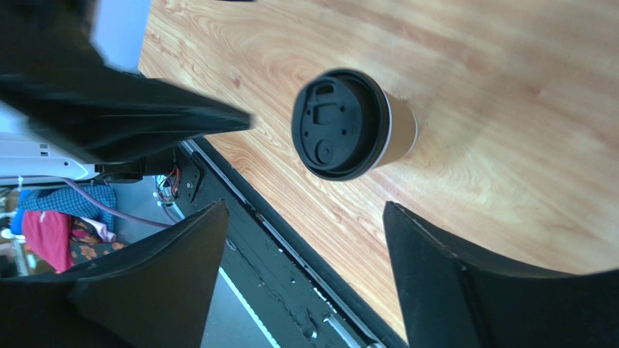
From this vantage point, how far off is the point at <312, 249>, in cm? 39.9 centimeters
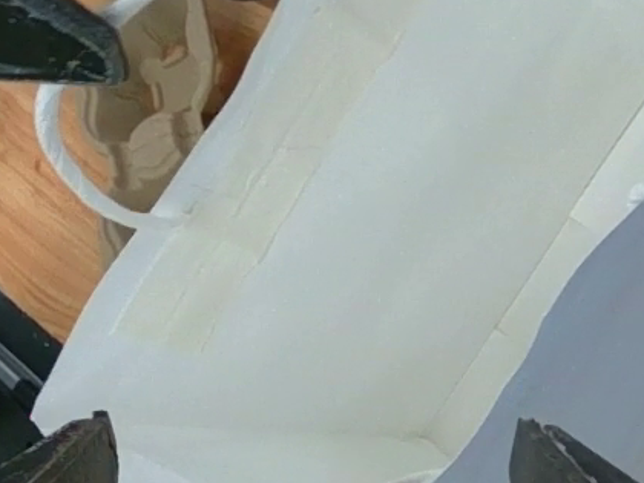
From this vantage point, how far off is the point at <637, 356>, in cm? 27.8 centimeters
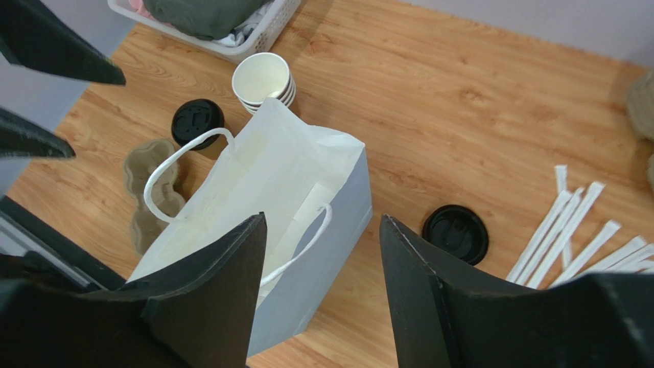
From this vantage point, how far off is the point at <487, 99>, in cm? 55.7 centimeters
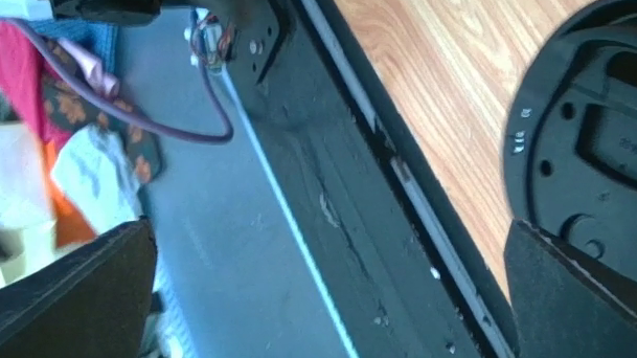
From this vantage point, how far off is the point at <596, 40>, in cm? 15.7 centimeters
